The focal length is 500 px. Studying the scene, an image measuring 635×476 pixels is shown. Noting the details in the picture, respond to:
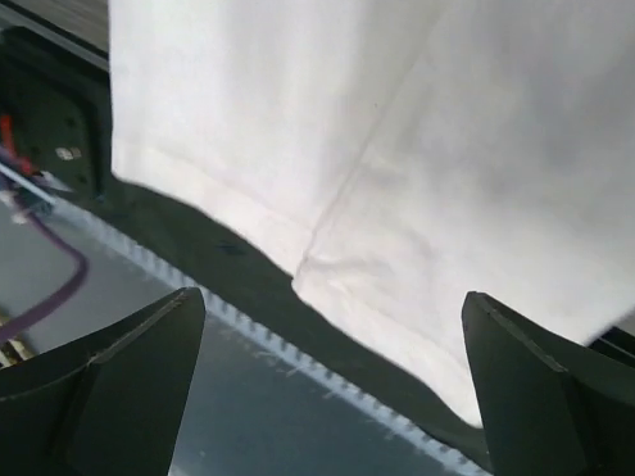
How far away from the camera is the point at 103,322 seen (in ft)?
1.456

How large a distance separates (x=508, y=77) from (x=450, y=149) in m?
0.032

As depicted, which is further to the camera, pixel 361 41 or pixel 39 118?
pixel 39 118

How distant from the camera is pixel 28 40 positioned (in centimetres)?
27.0

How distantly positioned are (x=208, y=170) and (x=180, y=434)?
1.168 ft

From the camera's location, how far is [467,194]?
7.12 inches

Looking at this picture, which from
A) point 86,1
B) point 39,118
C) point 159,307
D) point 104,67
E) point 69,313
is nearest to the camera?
point 159,307

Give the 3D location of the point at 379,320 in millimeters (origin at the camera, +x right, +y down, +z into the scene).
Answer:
(30, 40, 243)

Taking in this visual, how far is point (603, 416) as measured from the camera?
6.9 cm

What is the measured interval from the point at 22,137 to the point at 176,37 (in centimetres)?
15.8

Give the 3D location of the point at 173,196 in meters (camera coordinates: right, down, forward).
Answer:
(-0.077, -0.022, 0.273)

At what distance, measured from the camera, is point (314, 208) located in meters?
0.227

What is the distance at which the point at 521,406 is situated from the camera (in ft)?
0.329

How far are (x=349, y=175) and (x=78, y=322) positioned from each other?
37.3 cm

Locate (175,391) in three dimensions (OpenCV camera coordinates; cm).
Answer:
(-3.5, 3.8, 12.7)

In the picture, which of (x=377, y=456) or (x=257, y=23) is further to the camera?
(x=377, y=456)

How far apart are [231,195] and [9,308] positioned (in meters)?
0.443

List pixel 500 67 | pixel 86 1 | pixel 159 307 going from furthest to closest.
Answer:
pixel 86 1 → pixel 500 67 → pixel 159 307

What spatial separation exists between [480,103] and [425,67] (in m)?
0.021

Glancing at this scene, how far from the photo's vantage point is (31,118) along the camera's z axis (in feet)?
0.972

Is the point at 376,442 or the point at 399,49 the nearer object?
the point at 399,49

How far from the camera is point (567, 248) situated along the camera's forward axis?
17.1 cm

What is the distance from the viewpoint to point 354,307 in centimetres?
24.6
